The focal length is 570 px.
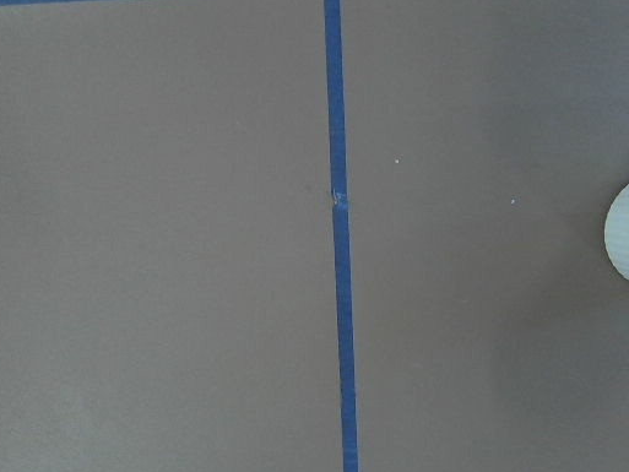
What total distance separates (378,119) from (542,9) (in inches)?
4.75

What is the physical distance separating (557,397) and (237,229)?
0.778 ft

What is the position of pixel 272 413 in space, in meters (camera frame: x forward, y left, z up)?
(0.373, 0.028, -0.118)

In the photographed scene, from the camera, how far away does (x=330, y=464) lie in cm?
37.6

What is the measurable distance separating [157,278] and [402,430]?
0.190 m

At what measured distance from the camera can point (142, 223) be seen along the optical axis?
363mm

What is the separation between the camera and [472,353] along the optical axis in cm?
37.4

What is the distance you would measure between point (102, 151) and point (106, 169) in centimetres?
1.2

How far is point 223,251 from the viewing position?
366mm

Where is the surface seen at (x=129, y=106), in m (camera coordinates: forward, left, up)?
(0.358, 0.117, 0.082)

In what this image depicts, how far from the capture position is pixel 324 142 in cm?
36.3

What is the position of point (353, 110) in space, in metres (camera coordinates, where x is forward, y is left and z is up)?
(0.362, -0.025, 0.078)

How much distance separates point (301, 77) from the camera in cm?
36.0

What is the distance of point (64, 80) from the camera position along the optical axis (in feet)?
1.169

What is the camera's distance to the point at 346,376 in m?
0.373

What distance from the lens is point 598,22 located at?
14.25 inches

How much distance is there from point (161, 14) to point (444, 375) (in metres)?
0.292

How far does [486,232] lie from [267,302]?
0.483 ft
